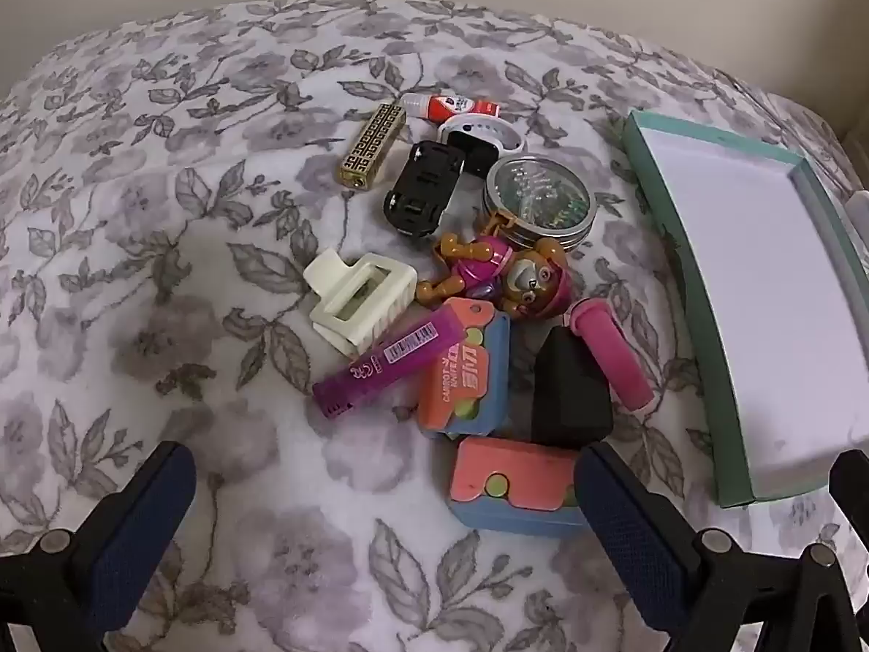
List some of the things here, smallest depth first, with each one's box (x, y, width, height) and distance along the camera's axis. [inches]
black block: [531, 326, 82, 124], 6.9 in
orange and blue box: [449, 436, 138, 102], 7.1 in
pink cylindrical object: [564, 298, 90, 113], 7.3 in
orange and blue box: [417, 297, 93, 139], 7.9 in
purple tube: [313, 306, 152, 112], 8.1 in
brown puppy toy: [416, 214, 155, 105], 8.3 in
round clear container: [483, 155, 114, 96], 9.8 in
black toy car: [383, 140, 82, 98], 10.1 in
white ring-shaped object: [439, 113, 86, 46], 11.7 in
red and white tube: [401, 93, 99, 31], 12.2 in

